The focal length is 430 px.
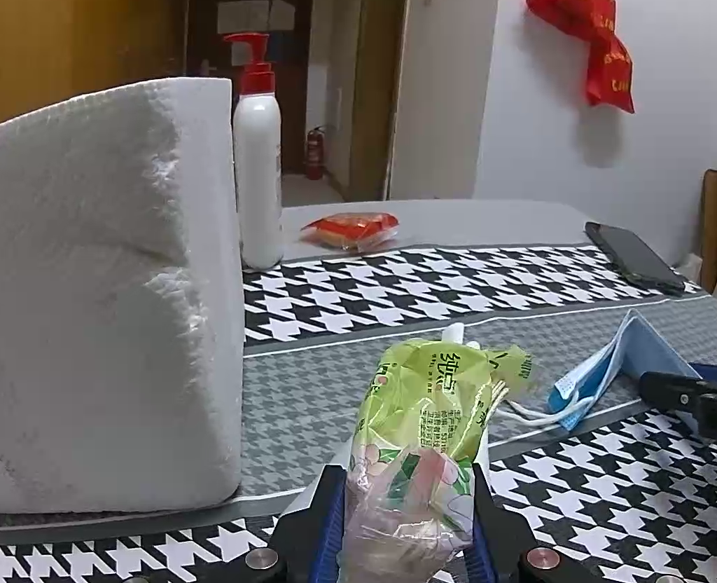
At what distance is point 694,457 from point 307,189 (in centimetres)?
341.1

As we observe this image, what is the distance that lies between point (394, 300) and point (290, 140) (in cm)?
369.7

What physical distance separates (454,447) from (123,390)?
4.16 inches

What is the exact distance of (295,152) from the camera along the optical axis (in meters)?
3.75

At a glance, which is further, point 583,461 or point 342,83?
point 342,83

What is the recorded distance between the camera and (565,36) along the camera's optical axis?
46.12 inches

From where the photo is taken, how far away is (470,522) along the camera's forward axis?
0.09m

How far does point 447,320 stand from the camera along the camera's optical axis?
30.0 cm

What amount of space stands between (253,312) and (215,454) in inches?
6.51

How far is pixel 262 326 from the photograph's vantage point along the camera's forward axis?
0.29 m

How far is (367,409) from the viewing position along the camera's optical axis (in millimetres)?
109

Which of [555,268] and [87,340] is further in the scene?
[555,268]

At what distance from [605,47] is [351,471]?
161.5 centimetres

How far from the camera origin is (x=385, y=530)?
0.08m

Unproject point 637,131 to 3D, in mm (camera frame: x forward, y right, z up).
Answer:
(1407, 1093, 708)

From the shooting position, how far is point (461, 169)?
1.46m

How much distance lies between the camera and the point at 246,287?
0.34 meters

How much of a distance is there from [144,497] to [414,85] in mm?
1930

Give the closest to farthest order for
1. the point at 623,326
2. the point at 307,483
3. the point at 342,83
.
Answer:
the point at 307,483
the point at 623,326
the point at 342,83

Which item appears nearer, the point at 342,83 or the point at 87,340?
the point at 87,340

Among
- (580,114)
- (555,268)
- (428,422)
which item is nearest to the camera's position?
(428,422)

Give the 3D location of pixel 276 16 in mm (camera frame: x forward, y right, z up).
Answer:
(3106, -744, 2377)

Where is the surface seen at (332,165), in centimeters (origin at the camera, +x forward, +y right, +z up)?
(340.5, -22.3, 102.4)
